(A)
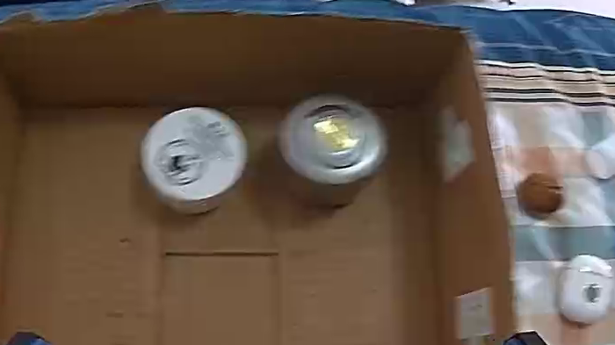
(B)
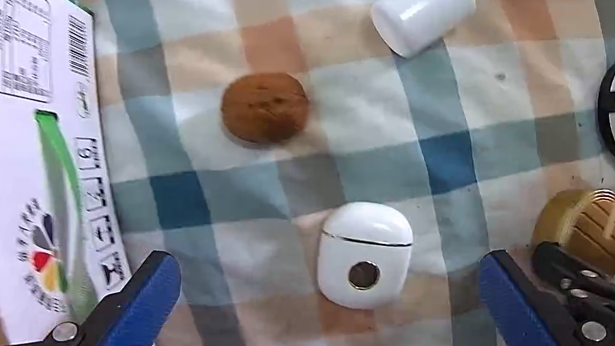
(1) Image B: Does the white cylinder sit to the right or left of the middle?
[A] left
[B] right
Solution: B
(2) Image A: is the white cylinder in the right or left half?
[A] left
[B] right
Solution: A
